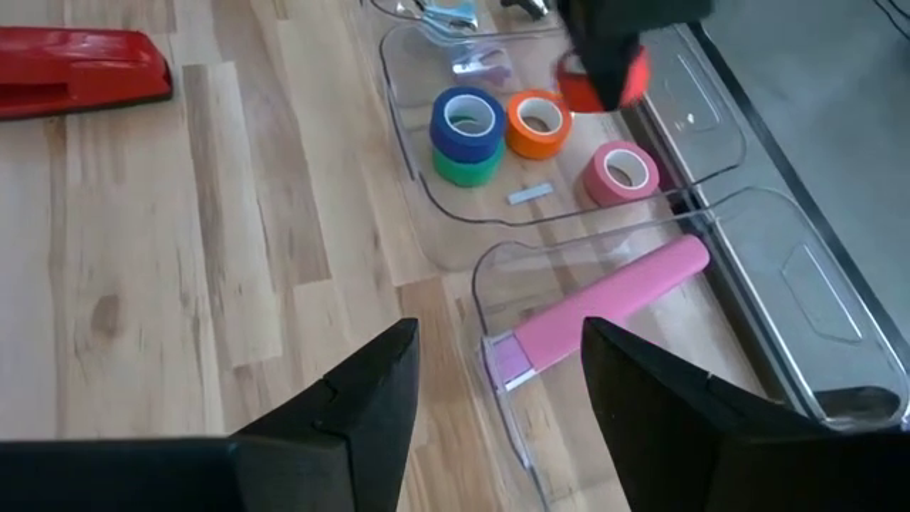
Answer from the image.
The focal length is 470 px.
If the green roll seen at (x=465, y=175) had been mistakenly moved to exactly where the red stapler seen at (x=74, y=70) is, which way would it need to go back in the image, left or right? right
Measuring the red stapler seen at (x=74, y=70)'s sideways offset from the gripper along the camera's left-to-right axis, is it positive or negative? negative
